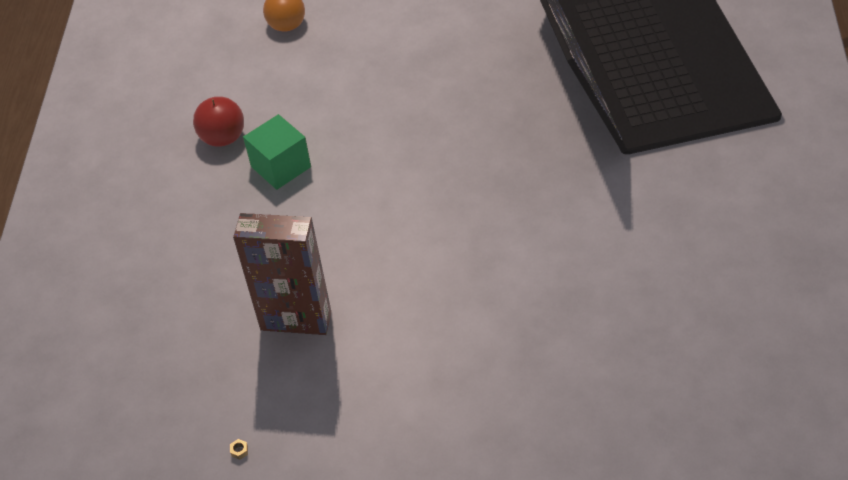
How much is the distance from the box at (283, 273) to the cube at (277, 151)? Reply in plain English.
The box at (283, 273) and the cube at (277, 151) sit about 0.27 m from each other.

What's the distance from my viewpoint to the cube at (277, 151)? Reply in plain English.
The cube at (277, 151) lies at roughly 1.69 m from the camera.

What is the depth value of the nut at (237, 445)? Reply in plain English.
Relative to the camera, the nut at (237, 445) sits at a depth of 1.47 m.

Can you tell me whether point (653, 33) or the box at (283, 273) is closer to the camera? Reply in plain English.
Between point (653, 33) and the box at (283, 273), the one more in the foreground is the box at (283, 273).

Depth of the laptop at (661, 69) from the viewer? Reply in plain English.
From the lens, the laptop at (661, 69) is about 1.81 m away.

